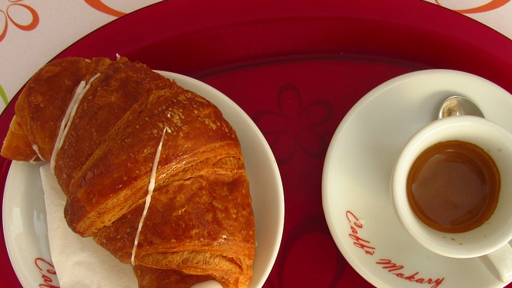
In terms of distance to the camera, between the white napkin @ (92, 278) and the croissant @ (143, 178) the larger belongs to the white napkin.
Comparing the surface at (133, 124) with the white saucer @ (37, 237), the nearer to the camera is the surface at (133, 124).
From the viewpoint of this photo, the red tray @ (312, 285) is 32 cm away.
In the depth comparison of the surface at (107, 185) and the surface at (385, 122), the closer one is the surface at (107, 185).
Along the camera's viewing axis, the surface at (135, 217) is 26 cm out.
